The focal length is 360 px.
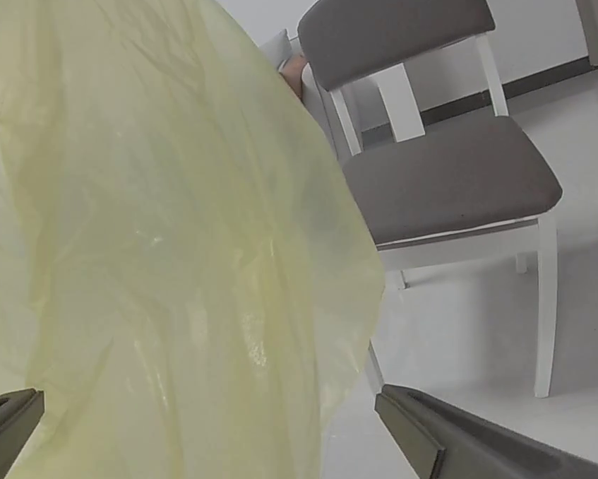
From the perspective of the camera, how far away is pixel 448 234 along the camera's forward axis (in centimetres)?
50.6

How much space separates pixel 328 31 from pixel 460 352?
0.757 m

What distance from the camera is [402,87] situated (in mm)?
1336

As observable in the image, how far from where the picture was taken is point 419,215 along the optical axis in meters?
0.517

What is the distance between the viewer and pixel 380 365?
2.845 ft

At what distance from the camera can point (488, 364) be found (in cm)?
74.8

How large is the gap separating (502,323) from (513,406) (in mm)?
217

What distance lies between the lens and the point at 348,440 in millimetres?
727

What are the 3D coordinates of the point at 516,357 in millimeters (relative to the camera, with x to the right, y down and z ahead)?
(469, 248, 731)

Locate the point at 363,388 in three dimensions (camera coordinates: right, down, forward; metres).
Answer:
(0.158, 0.343, 0.835)

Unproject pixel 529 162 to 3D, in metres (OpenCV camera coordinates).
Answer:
(0.352, -0.108, 0.516)

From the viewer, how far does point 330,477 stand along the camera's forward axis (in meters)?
0.666

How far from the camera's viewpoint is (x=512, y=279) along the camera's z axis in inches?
36.00

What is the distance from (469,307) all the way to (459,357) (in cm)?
15.3

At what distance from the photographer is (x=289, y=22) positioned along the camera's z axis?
1.843 metres
